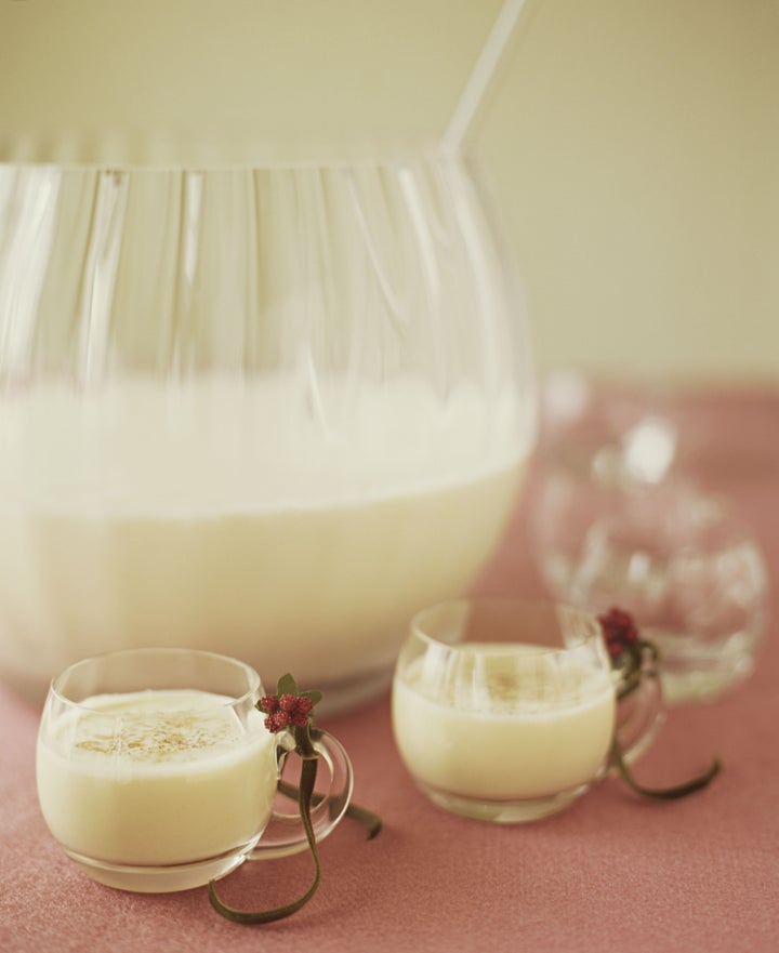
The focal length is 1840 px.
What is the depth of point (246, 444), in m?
0.714
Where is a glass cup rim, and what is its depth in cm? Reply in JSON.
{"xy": [155, 650], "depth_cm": 66.7}
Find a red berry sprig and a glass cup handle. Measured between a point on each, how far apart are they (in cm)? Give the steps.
Red berry sprig: pixel (632, 674), depth ≈ 72.3 cm
Glass cup handle: pixel (321, 802), depth ≈ 64.5 cm
Gap in the image plane ≈ 12.4 cm
Depth gap = 72.3 - 64.5 = 7.8 cm
Distance = √(gap in the image plane² + depth gap²) = √(12.4² + 7.8²) = 14.6 cm
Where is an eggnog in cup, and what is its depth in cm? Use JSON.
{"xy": [167, 770], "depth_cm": 61.0}
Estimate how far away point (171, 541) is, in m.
0.699
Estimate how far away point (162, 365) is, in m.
0.720
